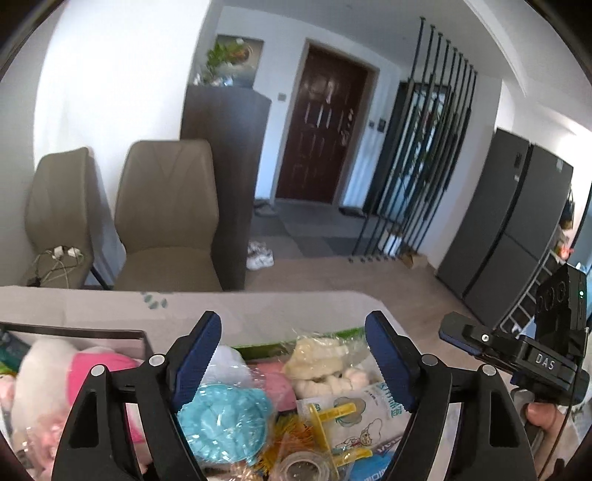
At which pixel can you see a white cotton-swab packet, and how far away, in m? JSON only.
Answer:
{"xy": [365, 411], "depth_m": 0.198}

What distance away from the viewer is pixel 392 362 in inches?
3.05

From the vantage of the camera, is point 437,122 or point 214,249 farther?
point 437,122

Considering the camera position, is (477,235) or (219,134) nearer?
(219,134)

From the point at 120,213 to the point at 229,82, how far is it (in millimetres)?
1776

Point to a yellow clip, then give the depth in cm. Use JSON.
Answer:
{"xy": [328, 414], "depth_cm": 18.7}

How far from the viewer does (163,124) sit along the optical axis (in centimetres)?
75.4

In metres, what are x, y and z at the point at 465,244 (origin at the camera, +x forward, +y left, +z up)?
(1.742, -1.684, 0.105)

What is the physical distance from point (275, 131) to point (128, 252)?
6.645ft

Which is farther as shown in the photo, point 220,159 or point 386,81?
point 386,81

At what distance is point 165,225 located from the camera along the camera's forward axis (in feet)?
2.87

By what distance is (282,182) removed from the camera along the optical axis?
8.980 ft

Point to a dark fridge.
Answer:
[518, 221]

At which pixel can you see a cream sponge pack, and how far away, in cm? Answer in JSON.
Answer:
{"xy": [318, 353], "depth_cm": 24.7}

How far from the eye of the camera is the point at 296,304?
0.42 metres

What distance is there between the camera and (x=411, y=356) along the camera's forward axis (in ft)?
0.23

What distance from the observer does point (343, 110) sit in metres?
2.42

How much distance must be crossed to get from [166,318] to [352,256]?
1.92 meters

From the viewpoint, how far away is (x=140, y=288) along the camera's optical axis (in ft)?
2.33

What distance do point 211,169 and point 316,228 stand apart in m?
1.66

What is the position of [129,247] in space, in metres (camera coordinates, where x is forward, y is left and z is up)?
(0.830, 0.705, 0.033)

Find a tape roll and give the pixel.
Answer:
[303, 468]
